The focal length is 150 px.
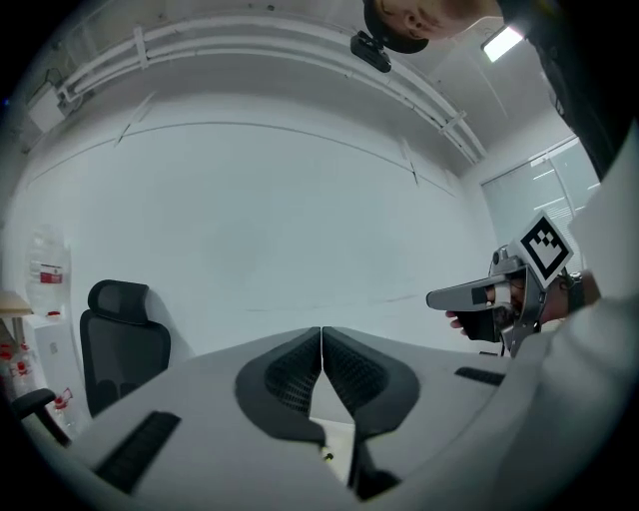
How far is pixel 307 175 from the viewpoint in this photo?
31.29 inches

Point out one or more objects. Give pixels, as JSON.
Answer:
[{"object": "knife", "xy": [327, 456]}]

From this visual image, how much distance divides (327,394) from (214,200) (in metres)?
0.978

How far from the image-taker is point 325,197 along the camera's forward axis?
80.6 centimetres

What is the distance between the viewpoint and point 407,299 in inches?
34.48

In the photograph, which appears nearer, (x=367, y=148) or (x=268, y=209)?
(x=268, y=209)

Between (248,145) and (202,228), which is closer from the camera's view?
(202,228)

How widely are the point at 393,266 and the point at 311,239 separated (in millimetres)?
548

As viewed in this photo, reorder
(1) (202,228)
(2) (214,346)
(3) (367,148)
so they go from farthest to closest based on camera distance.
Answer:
(3) (367,148)
(1) (202,228)
(2) (214,346)

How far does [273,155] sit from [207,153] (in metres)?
0.378

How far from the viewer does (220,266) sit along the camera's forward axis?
1.873 feet

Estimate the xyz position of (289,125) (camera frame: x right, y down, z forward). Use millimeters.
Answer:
(-209, -896, 834)

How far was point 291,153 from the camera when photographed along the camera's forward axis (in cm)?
79.0

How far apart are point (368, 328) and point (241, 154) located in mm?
1194

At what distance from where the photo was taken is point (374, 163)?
40.01 inches

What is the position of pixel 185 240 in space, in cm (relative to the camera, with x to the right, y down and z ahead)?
(-59.2, -6.7, 53.3)

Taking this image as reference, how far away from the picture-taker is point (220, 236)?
0.591 meters

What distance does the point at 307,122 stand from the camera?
89.3 cm
